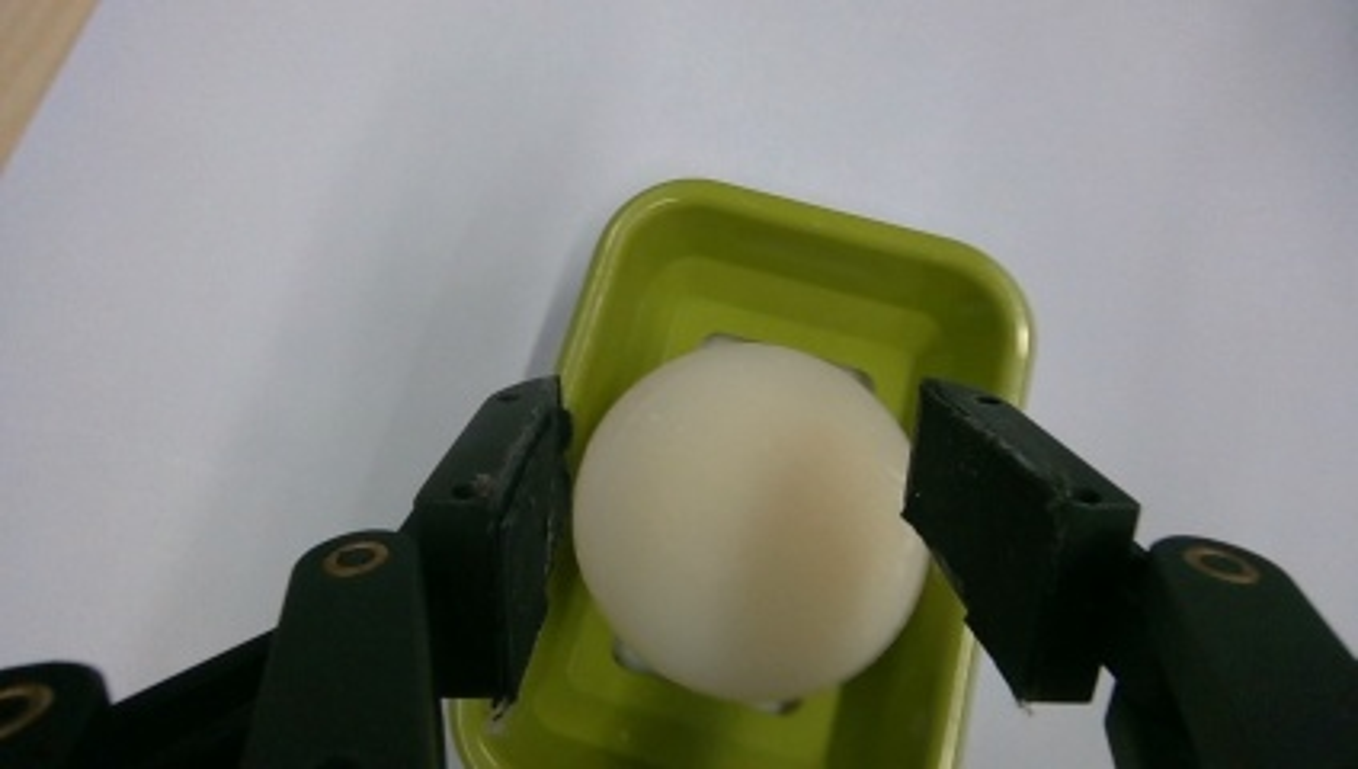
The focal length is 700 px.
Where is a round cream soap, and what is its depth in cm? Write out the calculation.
Position in the image: (751, 552)
Opposite edges: (715, 346), (777, 699)
Span in pixels = √((777 − 715)² + (699 − 346)²) = 358 px
Actual span ≈ 6.3 cm
Depth = focal length × actual span ÷ span in pixels = 700 × 6.3 ÷ 358 = 12.3 cm
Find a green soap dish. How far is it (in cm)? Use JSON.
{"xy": [738, 264], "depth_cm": 16.3}
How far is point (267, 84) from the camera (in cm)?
19.7
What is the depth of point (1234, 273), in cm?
18.0
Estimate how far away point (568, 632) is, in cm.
15.1
